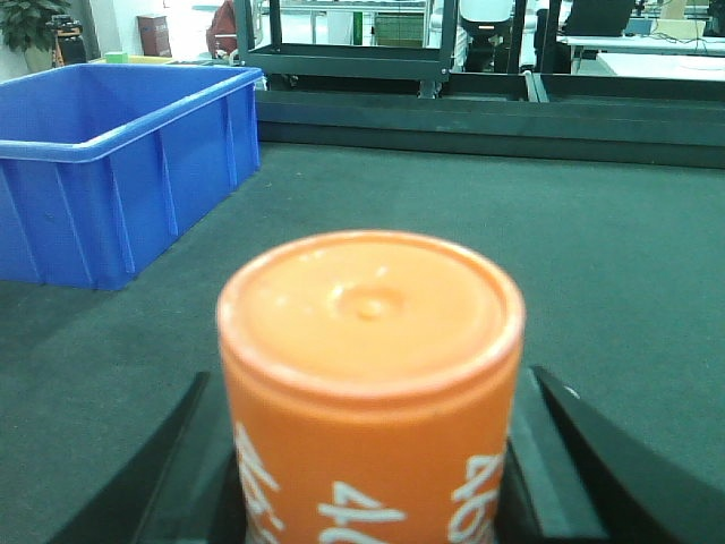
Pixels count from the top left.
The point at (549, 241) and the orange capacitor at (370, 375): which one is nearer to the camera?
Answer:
orange capacitor at (370, 375)
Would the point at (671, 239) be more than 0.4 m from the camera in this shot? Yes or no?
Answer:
Yes.
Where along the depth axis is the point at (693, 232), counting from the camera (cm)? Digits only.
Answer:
74.4
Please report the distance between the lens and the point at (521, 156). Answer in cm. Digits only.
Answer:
102.8
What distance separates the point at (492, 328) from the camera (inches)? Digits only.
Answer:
3.1
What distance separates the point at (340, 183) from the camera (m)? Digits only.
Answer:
0.921
